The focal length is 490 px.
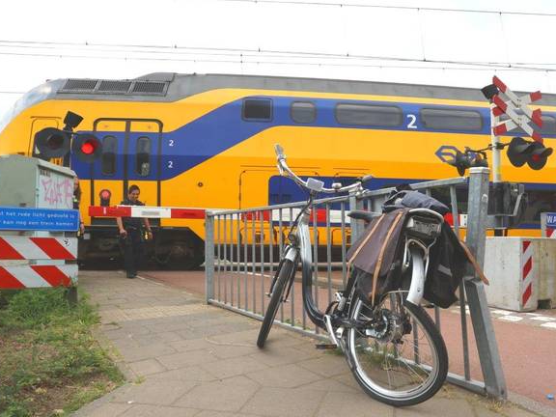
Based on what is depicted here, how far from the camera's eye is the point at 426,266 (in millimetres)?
2627

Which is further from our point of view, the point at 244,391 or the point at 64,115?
the point at 64,115

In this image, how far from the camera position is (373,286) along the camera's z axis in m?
2.63

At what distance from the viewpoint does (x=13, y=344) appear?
12.5ft

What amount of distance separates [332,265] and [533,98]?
6.75 metres

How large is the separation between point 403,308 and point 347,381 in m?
0.76

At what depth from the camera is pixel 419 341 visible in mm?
2710

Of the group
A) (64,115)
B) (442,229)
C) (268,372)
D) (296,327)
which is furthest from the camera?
(64,115)

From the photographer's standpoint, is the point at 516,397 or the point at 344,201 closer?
the point at 516,397

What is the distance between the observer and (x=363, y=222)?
3467 millimetres

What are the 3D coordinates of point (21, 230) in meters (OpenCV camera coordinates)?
(-2.81, 0.24, 5.25)

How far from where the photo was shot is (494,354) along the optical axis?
277cm

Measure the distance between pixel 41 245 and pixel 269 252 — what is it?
2579mm

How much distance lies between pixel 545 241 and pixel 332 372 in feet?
16.4

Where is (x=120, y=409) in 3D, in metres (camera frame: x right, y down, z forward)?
(-0.86, 1.10, 2.63)

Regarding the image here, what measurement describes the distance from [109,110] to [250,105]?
9.83 ft

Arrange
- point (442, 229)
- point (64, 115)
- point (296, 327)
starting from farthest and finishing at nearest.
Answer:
point (64, 115)
point (296, 327)
point (442, 229)

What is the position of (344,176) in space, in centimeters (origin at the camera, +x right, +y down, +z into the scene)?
(145, -71, 1074)

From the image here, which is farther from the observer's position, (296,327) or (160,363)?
(296,327)

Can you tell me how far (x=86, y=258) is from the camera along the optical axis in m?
10.2

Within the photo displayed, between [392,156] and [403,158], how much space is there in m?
0.26

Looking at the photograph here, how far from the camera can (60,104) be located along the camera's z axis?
9.96 m

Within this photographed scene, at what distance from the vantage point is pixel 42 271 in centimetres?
523
